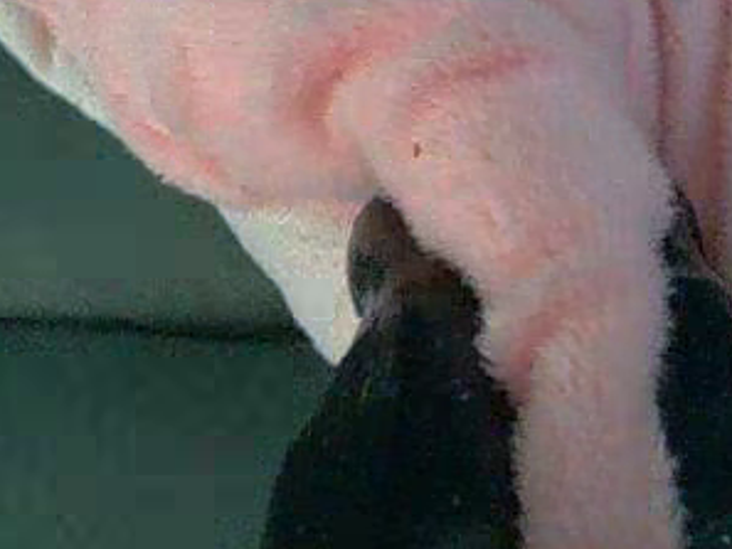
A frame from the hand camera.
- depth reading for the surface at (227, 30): 10 cm
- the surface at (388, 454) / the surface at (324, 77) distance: 4 cm
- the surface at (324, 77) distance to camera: 9 cm
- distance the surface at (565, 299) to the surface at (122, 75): 7 cm
